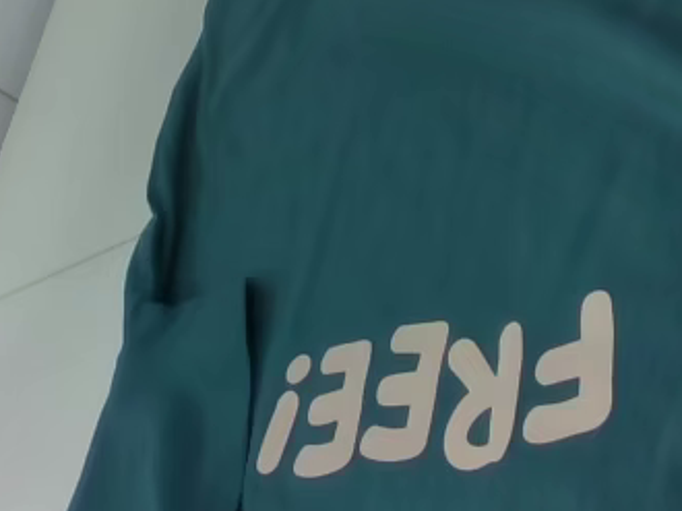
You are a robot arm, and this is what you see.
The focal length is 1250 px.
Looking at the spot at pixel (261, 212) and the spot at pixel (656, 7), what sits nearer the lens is the spot at pixel (656, 7).
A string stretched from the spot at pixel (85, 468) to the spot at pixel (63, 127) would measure 368 millimetres.
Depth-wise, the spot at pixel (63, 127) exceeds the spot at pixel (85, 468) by 303 millimetres.
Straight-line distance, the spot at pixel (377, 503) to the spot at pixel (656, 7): 198 millimetres.
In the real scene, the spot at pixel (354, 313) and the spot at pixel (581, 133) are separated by 118 millimetres, point to point.
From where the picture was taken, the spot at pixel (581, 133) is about 446 millimetres away.
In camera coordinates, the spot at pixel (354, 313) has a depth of 505 millimetres.
